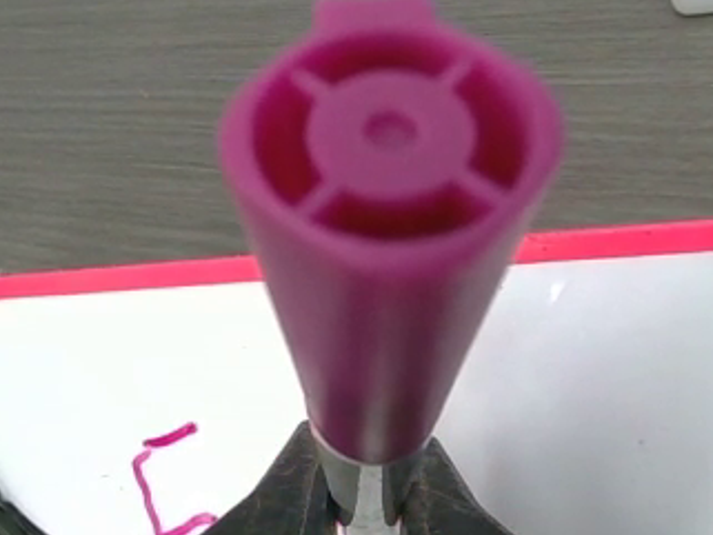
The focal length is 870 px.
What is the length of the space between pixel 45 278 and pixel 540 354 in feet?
0.398

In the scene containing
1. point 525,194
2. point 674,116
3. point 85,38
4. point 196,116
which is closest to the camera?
point 525,194

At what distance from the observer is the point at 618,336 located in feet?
0.554

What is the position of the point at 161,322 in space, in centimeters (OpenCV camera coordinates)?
(-4.5, 1.3, 20.4)

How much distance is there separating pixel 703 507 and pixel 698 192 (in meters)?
0.233

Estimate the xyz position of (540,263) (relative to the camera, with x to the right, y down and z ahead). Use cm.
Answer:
(3.6, -0.1, 17.1)

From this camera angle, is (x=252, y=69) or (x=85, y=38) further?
(x=85, y=38)

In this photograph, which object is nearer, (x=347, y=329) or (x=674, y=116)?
(x=347, y=329)

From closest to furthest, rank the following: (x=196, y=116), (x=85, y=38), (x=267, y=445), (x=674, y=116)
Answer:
(x=267, y=445), (x=674, y=116), (x=196, y=116), (x=85, y=38)

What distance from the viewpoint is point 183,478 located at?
0.208 metres

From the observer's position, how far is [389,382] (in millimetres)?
63

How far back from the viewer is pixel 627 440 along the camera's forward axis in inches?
6.73

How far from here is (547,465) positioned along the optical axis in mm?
177

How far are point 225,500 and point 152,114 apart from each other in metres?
0.380

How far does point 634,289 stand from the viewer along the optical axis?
6.54 inches

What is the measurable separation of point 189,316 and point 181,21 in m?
0.423

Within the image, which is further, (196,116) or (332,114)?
(196,116)

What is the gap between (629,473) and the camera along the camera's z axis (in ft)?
0.563

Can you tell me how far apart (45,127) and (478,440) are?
18.65 inches

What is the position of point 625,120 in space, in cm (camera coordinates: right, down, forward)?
(12.5, -6.7, 40.6)

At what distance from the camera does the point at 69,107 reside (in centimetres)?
58.0

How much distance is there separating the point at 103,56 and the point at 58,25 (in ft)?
0.215

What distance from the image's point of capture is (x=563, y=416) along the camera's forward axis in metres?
0.175
